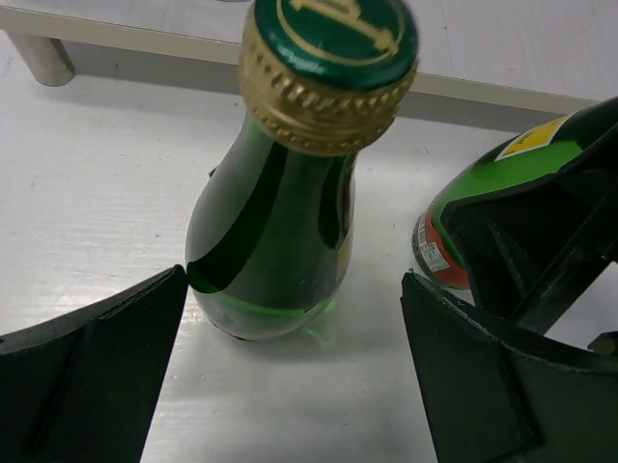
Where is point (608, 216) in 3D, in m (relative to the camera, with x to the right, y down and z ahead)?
(0.082, -0.005, 0.102)

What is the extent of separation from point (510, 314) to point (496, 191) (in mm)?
51

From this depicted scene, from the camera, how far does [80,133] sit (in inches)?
9.30

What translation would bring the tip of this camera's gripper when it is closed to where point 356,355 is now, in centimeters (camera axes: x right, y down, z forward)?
(3.5, 5.4, 7.3)

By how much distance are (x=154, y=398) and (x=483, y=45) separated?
268 millimetres

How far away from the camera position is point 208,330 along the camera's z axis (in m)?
0.211

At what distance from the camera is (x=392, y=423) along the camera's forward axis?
0.213 meters

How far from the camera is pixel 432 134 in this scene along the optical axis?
0.291 m

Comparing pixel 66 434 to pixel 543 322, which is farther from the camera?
pixel 543 322

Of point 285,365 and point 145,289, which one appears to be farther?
point 285,365

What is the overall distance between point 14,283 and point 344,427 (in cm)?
19.5

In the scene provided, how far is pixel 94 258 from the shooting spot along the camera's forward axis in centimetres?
21.3

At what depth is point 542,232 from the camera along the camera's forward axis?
138mm

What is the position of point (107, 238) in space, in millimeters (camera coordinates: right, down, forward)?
(-116, 3, 218)

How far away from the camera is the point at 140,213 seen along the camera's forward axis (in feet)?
0.743

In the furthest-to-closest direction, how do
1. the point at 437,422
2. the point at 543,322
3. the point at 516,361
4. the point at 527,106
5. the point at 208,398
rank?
the point at 527,106 → the point at 208,398 → the point at 543,322 → the point at 437,422 → the point at 516,361

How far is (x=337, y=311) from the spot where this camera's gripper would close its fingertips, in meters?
0.089

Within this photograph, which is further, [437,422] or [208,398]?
[208,398]

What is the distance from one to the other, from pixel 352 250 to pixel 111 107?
184 mm

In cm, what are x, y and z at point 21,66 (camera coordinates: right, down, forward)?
(-18.7, -11.0, 24.4)

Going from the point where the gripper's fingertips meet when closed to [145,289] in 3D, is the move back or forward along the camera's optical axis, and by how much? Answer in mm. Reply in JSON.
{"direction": "back", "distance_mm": 30}

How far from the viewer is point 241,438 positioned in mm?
196

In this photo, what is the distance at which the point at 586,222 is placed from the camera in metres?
0.107

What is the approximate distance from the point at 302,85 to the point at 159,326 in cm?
9.7

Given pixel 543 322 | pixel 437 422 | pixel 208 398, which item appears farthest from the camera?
pixel 208 398

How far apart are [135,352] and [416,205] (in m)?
0.209

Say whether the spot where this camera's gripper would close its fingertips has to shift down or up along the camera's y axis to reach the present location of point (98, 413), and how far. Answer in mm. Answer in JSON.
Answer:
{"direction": "down", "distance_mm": 26}
